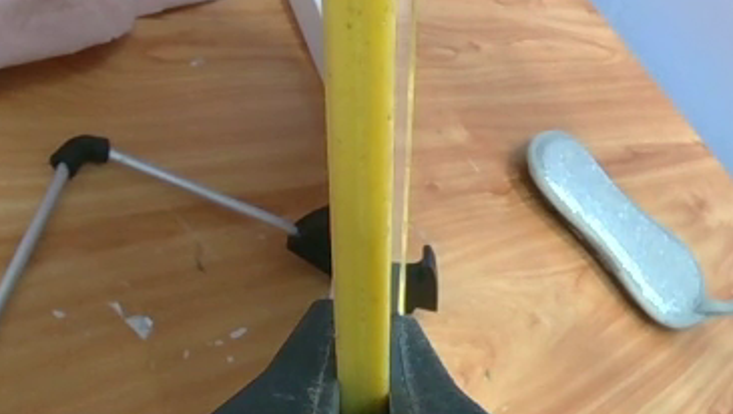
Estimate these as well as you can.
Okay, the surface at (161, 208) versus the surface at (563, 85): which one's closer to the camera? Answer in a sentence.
The surface at (161, 208) sits closer.
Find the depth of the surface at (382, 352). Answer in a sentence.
It's about 102 mm away.
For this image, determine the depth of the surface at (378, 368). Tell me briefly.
102 mm from the camera.
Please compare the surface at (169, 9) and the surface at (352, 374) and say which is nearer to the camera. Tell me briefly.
Should be the surface at (352, 374).
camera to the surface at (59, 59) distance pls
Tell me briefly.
Roughly 372 mm.
